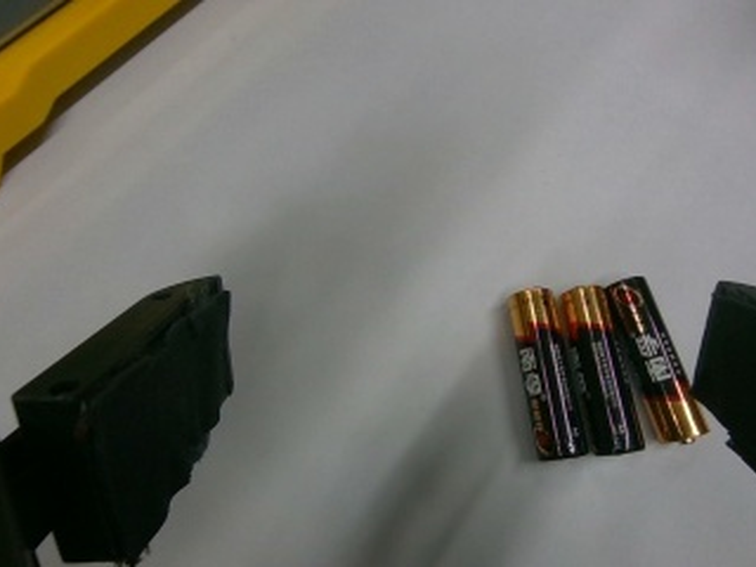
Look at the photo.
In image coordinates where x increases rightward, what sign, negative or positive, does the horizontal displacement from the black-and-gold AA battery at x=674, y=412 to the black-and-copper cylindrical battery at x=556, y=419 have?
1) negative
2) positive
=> 1)
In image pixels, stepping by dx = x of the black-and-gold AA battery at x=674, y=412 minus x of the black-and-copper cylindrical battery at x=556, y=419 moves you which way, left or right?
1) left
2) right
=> 2)
